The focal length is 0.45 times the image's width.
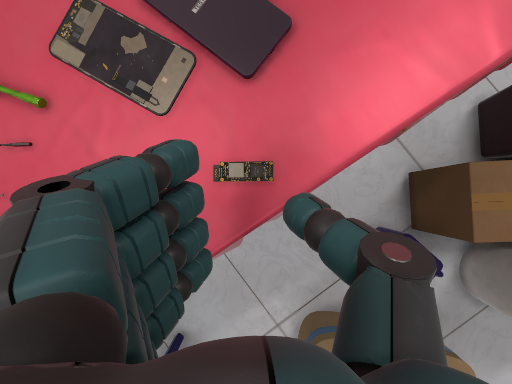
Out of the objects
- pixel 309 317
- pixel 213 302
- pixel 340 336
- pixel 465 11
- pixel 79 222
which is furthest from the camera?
pixel 213 302

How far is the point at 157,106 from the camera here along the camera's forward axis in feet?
0.818

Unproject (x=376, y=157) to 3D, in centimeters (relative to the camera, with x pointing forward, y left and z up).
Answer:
(92.6, -46.2, 13.2)

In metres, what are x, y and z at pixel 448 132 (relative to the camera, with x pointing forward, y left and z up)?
(0.915, -0.730, 0.226)

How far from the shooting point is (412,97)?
0.240 metres

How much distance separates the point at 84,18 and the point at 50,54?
5.3 cm

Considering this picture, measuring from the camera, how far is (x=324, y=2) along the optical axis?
9.66 inches

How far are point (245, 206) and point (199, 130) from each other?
91mm

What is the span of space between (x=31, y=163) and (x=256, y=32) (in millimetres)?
272

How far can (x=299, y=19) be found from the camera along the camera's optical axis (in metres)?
0.246

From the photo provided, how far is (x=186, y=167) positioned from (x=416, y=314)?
0.124 metres

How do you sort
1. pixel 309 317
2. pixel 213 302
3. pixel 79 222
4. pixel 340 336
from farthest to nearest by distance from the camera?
pixel 213 302, pixel 309 317, pixel 340 336, pixel 79 222

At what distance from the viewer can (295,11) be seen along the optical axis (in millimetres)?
247

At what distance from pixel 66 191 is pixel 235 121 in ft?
0.611

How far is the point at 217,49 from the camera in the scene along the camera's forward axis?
0.241 m

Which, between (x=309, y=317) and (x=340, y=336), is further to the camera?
(x=309, y=317)

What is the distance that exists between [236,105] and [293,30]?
0.096m

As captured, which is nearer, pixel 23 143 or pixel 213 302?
pixel 23 143

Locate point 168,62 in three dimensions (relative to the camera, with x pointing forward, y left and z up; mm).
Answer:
(250, 91, 134)

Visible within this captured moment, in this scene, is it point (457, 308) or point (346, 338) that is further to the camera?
point (457, 308)

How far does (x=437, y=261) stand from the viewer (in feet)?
2.322

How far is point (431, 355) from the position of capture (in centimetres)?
7.2

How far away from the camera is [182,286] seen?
16.0 centimetres
